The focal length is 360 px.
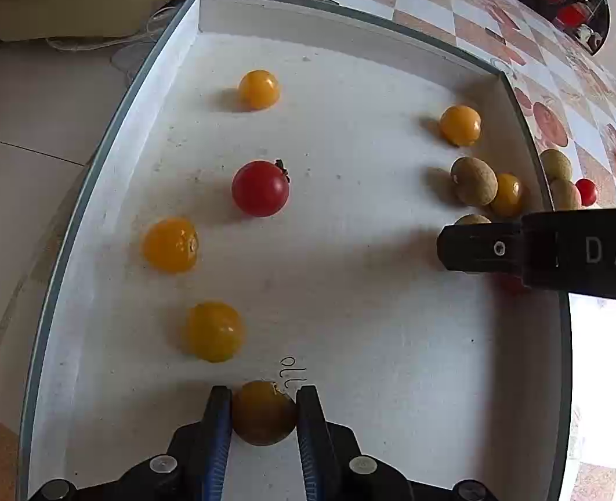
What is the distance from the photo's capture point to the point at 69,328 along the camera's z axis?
0.345 feet

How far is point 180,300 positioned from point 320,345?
57 mm

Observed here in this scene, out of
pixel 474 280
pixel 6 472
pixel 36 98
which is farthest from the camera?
pixel 36 98

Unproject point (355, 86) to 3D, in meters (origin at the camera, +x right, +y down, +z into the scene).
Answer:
(0.031, -0.100, 0.201)

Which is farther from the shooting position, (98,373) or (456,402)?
(456,402)

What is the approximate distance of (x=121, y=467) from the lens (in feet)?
0.33

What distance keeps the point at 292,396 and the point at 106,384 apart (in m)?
0.07

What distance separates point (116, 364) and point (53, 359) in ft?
0.09

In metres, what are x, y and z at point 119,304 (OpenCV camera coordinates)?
(-0.074, 0.020, 0.126)

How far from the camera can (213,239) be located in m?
0.14

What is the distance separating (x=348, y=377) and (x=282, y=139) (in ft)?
0.38

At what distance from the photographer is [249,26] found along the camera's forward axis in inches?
7.84

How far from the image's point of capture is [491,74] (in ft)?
0.68

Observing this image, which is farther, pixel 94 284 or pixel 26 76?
pixel 26 76

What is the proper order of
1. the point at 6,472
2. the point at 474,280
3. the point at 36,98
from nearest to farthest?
the point at 6,472 → the point at 474,280 → the point at 36,98

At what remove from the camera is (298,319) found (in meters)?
0.14

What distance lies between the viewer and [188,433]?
3.29 inches

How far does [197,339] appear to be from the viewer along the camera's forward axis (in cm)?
11.2

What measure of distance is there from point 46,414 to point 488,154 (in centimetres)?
26.4

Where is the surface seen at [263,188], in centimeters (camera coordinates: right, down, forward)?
(-1.7, -2.4, 13.5)

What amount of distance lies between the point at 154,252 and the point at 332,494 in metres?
0.10

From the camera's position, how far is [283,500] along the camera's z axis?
0.11 metres
